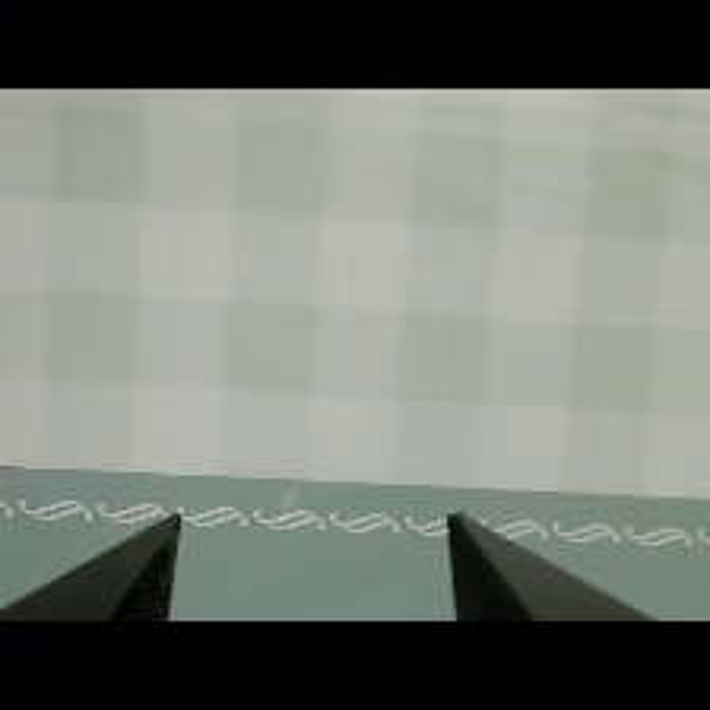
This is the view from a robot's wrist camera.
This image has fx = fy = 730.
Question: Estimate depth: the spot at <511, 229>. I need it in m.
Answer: About 0.337 m.

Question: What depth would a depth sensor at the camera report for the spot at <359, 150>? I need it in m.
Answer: About 0.330 m.

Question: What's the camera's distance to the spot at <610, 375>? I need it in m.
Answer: About 0.344 m.

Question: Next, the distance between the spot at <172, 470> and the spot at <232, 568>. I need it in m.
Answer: About 0.054 m.

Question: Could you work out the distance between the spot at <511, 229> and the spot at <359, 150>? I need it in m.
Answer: About 0.079 m.

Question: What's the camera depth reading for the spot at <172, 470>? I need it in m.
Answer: About 0.333 m.

